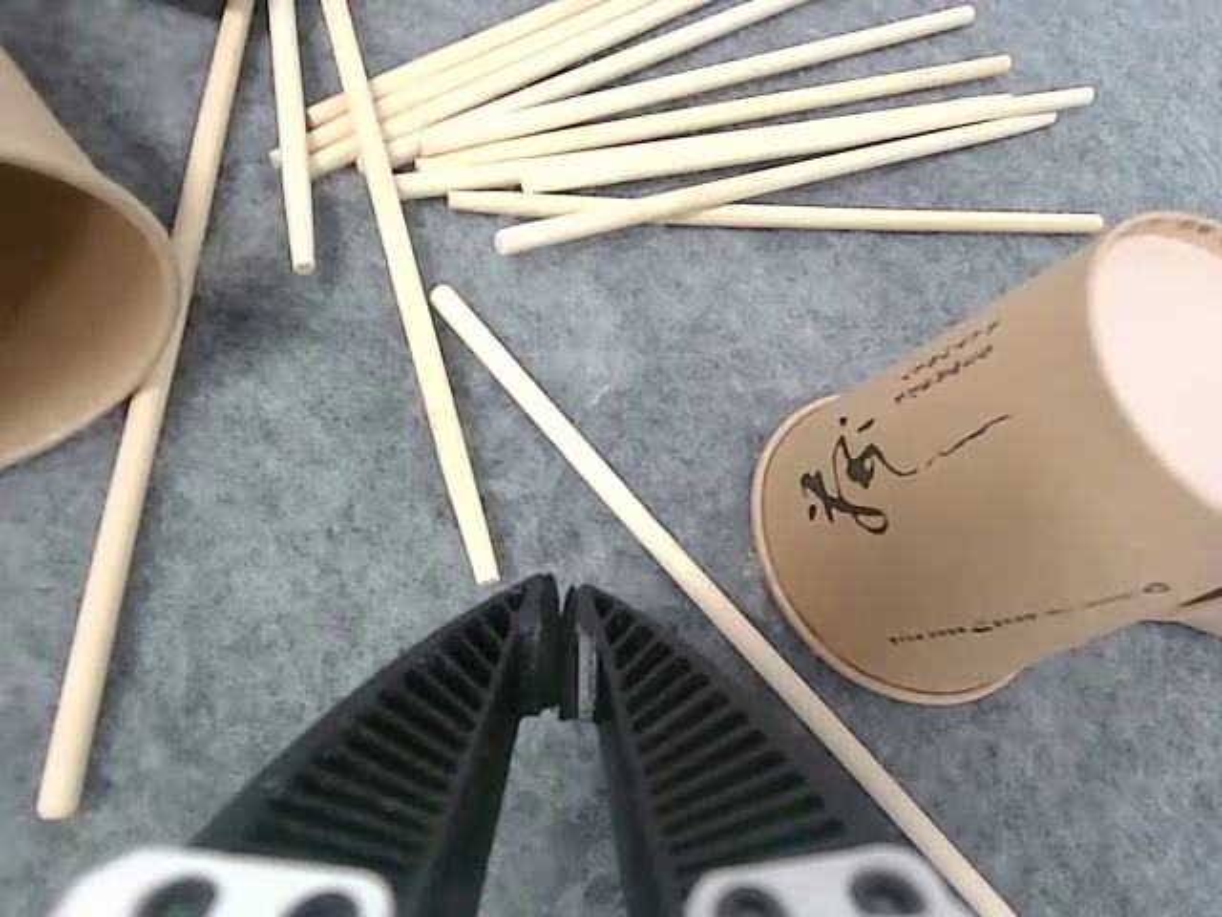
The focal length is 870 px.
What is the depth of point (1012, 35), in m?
0.262
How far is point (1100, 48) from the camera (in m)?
0.272
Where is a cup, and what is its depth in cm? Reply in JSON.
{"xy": [993, 497], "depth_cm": 12.9}
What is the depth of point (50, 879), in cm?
13.7
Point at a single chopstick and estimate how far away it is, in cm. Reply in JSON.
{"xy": [650, 545], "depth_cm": 17.6}
